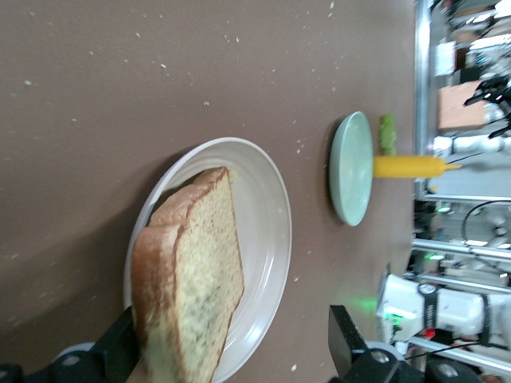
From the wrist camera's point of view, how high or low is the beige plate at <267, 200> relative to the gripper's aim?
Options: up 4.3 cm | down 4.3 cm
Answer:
up 4.3 cm
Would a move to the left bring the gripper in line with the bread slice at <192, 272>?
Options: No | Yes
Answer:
Yes
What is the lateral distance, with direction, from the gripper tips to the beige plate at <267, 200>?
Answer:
right 1.9 cm
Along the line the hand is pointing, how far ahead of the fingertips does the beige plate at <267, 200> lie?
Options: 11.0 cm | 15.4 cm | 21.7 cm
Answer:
15.4 cm
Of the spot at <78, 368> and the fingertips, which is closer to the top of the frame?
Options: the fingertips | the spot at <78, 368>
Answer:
the fingertips
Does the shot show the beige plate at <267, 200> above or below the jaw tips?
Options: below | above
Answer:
above
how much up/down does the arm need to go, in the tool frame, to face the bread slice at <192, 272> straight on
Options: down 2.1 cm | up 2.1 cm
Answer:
up 2.1 cm
